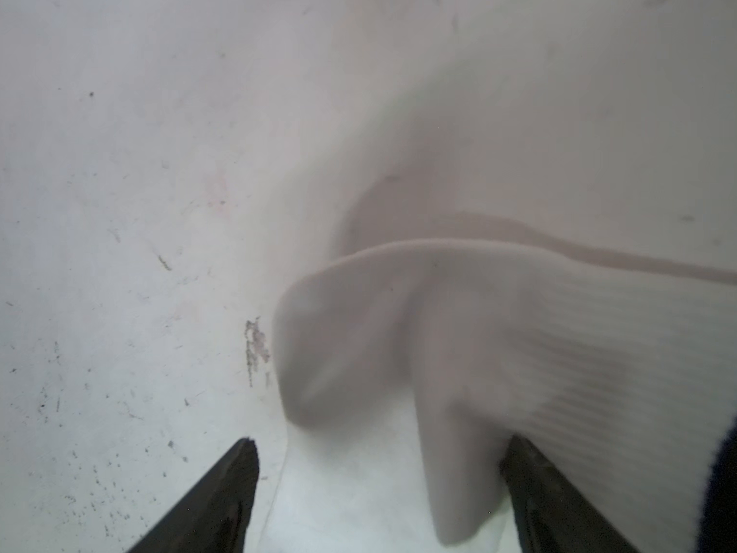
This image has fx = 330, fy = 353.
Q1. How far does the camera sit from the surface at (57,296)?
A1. 17.5 cm

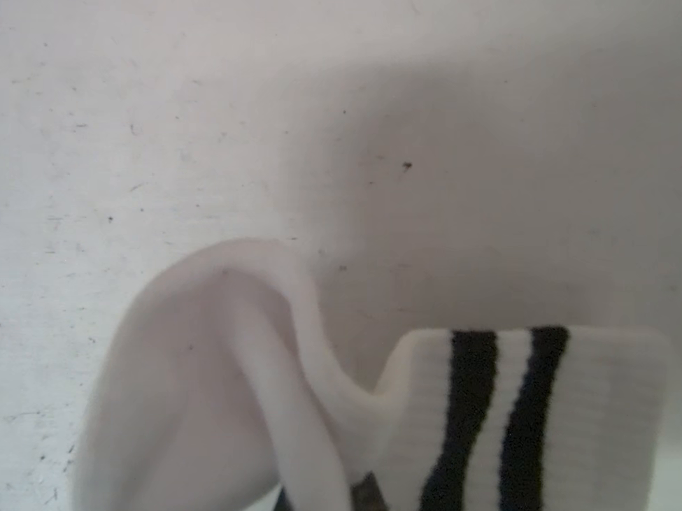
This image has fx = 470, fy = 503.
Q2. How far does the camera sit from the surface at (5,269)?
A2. 13.9 cm

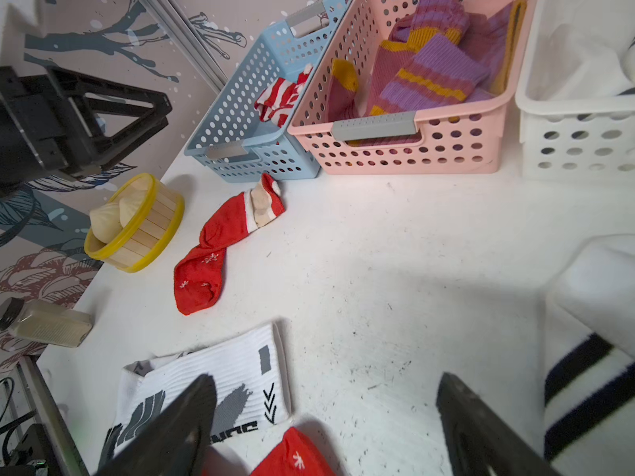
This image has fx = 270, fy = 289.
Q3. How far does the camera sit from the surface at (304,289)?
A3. 28.9 cm

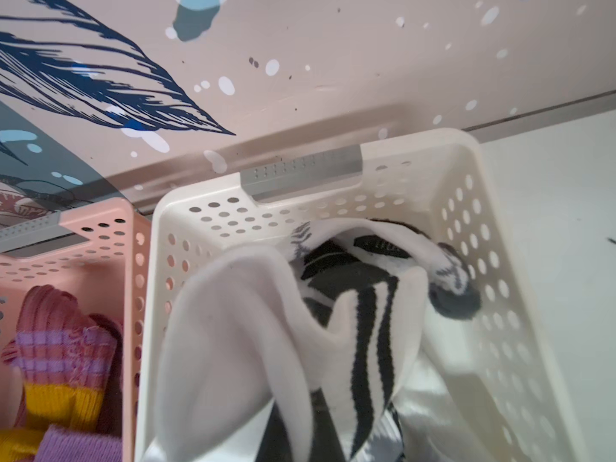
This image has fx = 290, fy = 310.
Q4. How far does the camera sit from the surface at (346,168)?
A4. 18.6 cm

